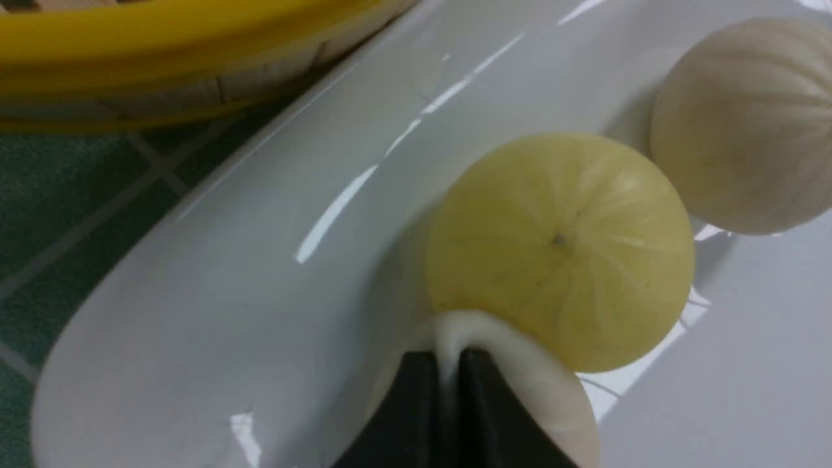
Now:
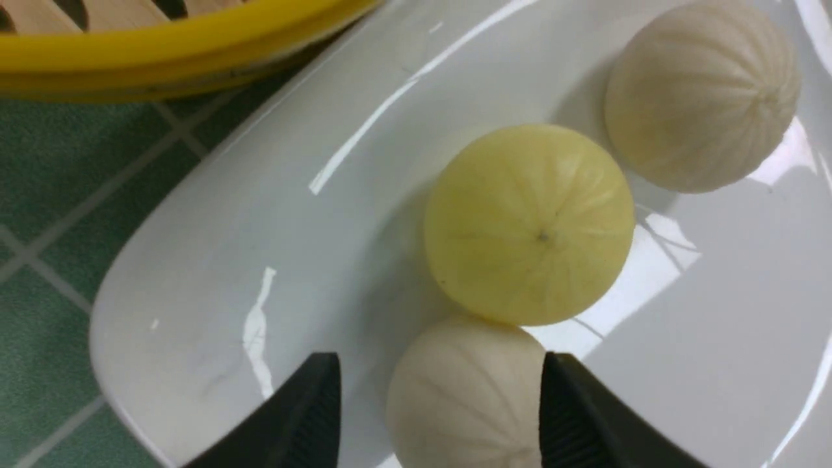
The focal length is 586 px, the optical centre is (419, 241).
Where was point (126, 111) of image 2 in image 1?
[97, 146]
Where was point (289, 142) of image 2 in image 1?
[288, 179]
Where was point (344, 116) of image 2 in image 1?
[352, 150]
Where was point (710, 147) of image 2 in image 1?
[783, 179]
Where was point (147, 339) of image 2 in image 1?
[109, 422]
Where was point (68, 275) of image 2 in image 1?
[19, 343]
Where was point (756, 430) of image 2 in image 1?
out of view
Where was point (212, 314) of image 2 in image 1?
[191, 389]
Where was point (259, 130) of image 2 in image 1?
[253, 163]
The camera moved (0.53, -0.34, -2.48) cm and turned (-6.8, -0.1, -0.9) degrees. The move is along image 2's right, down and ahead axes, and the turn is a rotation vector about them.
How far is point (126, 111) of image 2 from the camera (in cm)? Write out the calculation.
Match in image 1: (97, 146)
Lens distortion: small
Corrected for the turn = (97, 146) rotated by (6.8, 0.1, 0.9) degrees = (92, 68)
Disparity in y = 68 - 111 = -43 px
Pixels from centre = 68 - 241 = -173 px
Depth = (focal length * move down - pixels from centre * move ahead) / disparity = (586 * (-0.34) - (-173) * (-2.48)) / (-43) = (-199.24 - 429.04) / (-43) = -628.28 / (-43) = 14.6 cm
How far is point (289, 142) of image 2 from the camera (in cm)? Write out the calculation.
Match in image 1: (288, 179)
Lens distortion: small
Corrected for the turn = (288, 179) rotated by (6.8, 0.1, 0.9) degrees = (288, 105)
Disparity in y = 105 - 142 = -37 px
Pixels from centre = 105 - 241 = -136 px
Depth = (focal length * move down - pixels from centre * move ahead) / disparity = (586 * (-0.34) - (-136) * (-2.48)) / (-37) = (-199.24 - 337.28) / (-37) = -536.52 / (-37) = 14.5 cm
